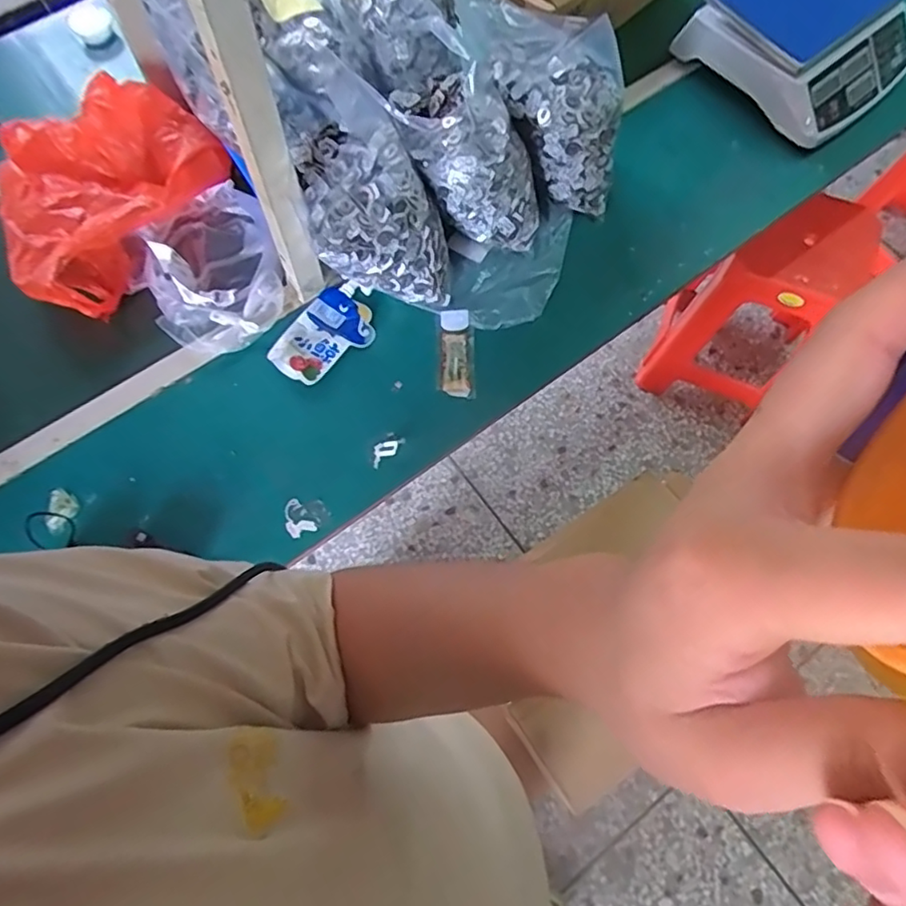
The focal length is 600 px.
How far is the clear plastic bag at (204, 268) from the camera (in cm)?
84.1
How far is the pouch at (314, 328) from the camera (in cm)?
82.2
